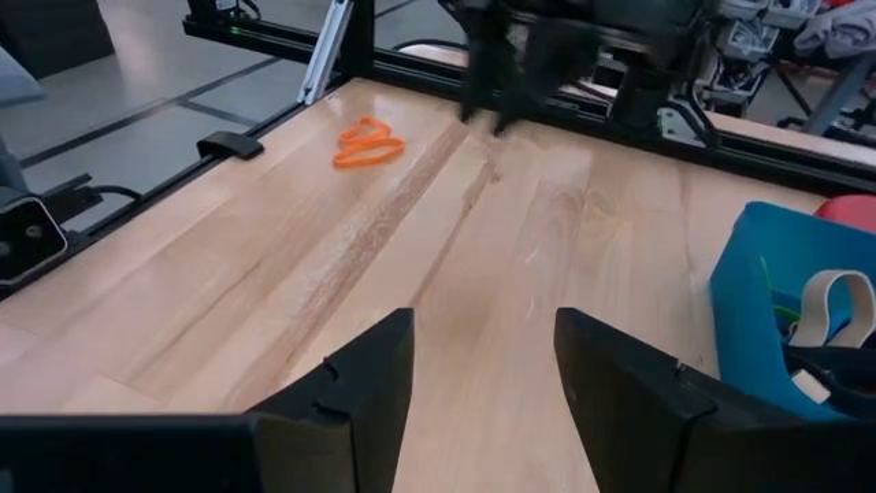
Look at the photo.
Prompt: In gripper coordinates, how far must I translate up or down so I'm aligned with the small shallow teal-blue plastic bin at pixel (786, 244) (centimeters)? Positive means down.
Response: 5.8

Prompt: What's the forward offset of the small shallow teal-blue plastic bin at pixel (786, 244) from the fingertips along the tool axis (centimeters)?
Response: 21.8

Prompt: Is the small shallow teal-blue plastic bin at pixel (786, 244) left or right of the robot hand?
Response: right

